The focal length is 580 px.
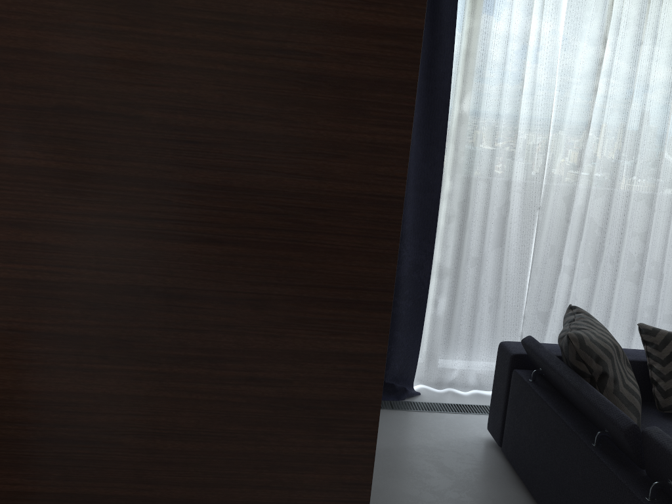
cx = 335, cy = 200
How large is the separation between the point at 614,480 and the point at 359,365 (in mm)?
1005

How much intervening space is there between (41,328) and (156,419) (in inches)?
14.6

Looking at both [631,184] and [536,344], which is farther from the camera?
[631,184]

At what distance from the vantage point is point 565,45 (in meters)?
3.21

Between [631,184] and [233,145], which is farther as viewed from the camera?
[631,184]

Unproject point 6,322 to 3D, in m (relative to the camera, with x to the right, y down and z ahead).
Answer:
(-0.81, 0.30, 1.43)

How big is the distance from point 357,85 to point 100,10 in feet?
2.07

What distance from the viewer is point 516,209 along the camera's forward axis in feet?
10.9

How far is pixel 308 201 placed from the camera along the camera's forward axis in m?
1.46

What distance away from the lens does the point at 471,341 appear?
3.35m

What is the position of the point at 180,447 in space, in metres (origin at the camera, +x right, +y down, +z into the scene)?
(-0.40, 0.64, 1.51)

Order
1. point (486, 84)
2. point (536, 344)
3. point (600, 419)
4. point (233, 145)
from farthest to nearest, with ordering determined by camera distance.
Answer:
point (486, 84) > point (536, 344) > point (600, 419) > point (233, 145)

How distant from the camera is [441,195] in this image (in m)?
3.23

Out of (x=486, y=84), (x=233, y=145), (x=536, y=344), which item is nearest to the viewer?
(x=233, y=145)

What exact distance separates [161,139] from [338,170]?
0.44 m

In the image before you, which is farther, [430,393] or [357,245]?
[430,393]

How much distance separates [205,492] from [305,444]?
29 cm

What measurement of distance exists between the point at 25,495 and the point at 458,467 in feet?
5.93

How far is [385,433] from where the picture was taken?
2.84 m

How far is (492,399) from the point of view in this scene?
2875 millimetres

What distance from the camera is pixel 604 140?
333 centimetres

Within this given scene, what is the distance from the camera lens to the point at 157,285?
4.76ft

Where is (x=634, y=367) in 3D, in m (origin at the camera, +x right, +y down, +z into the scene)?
(1.43, 0.80, 2.76)
